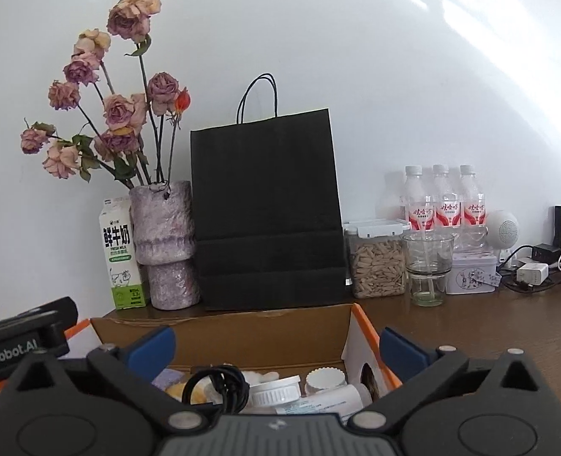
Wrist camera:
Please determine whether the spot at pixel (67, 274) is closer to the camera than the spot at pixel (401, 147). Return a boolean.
false
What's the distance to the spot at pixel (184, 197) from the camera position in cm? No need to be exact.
56 cm
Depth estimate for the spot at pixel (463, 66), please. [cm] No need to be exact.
54 cm
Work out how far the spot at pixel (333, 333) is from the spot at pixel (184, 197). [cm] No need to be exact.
38 cm
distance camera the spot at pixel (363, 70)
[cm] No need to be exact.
57 cm
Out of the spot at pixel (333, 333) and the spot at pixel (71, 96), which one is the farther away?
the spot at pixel (71, 96)
